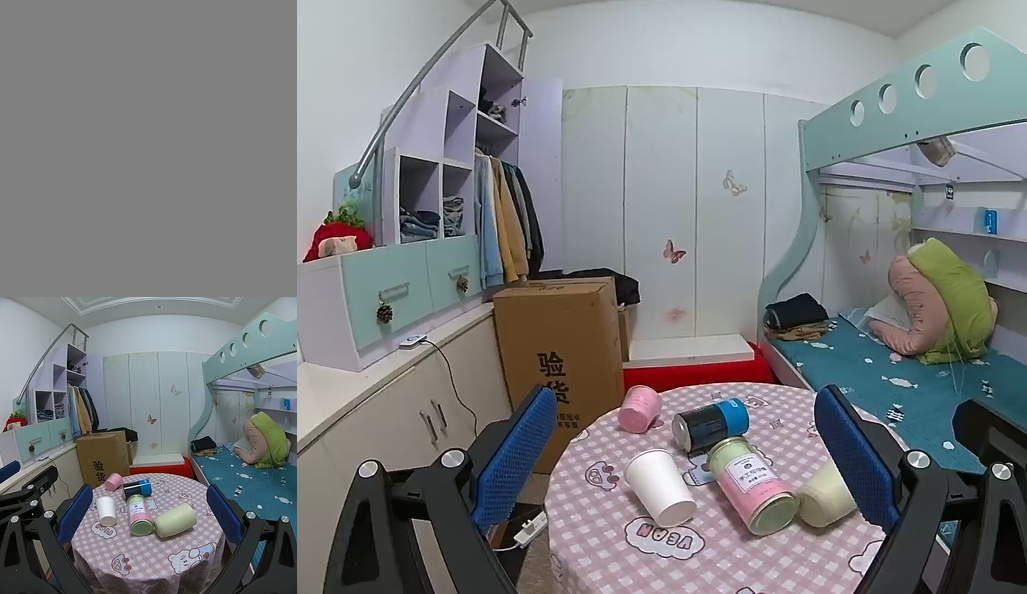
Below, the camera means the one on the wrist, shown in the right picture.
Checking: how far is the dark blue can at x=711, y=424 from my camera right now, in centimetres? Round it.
About 49 cm from the camera.
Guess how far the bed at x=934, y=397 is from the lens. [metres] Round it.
Roughly 0.95 m.
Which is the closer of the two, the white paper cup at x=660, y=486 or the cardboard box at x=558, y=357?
the white paper cup
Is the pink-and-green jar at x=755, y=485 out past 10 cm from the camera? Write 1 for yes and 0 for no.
1
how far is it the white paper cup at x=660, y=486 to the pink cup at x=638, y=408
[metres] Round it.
It's about 0.20 m.
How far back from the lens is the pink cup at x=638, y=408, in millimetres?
Around 559 mm.
